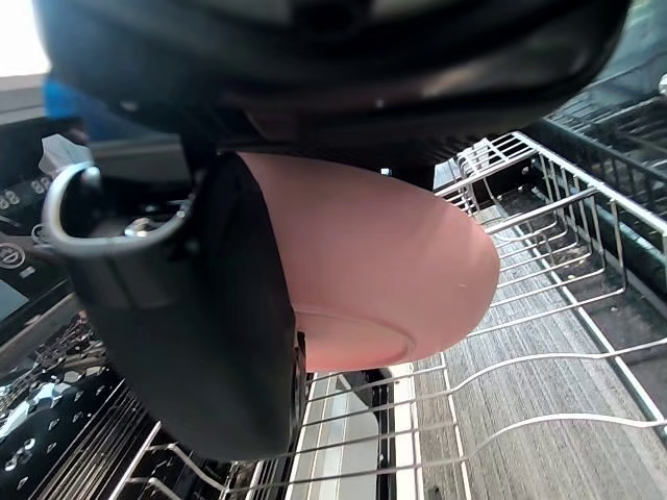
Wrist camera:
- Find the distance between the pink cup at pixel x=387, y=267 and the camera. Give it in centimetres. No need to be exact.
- 9 centimetres.
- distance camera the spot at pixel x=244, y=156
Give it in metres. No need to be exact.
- 0.07 metres.
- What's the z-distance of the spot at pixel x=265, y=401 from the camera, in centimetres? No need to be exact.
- 6 centimetres.
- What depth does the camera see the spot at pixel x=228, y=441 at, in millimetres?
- 66 millimetres.
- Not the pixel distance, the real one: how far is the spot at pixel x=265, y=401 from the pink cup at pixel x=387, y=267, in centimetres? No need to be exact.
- 5 centimetres.
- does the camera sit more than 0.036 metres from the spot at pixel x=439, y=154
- Yes.
